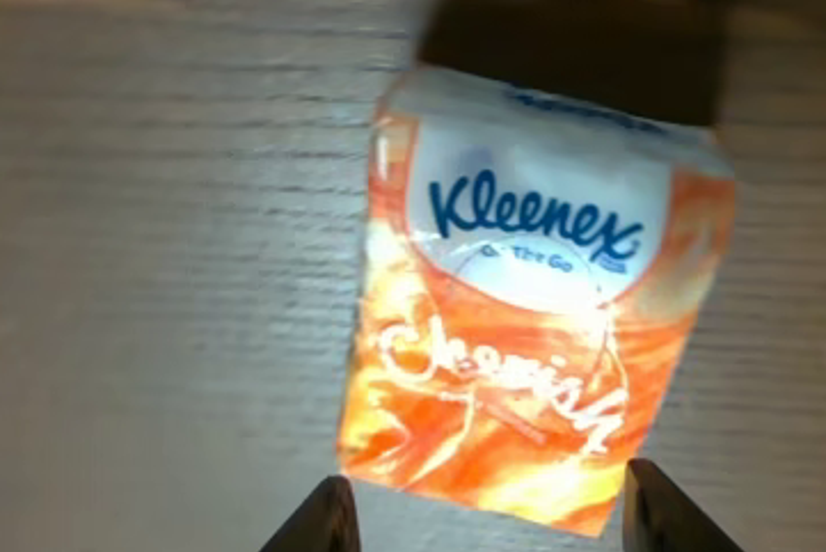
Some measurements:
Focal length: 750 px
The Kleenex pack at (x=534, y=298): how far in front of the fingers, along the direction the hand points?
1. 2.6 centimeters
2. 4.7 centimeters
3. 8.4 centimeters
1. 2.6 centimeters
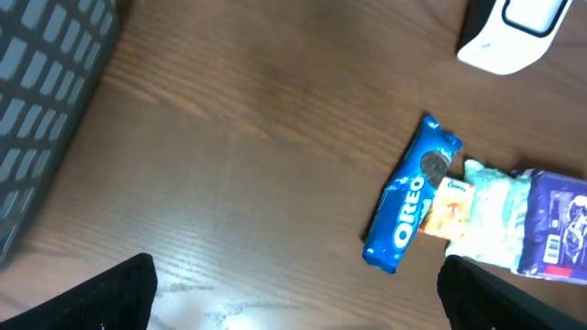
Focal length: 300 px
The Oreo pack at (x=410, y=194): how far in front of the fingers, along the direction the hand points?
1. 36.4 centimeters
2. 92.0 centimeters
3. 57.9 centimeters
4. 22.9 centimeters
4. 22.9 centimeters
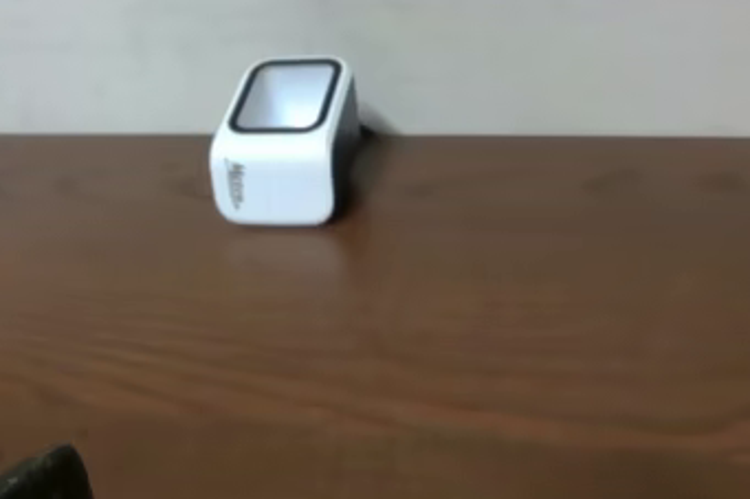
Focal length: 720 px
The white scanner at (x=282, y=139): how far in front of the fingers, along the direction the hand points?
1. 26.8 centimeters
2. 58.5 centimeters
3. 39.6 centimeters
3. 39.6 centimeters
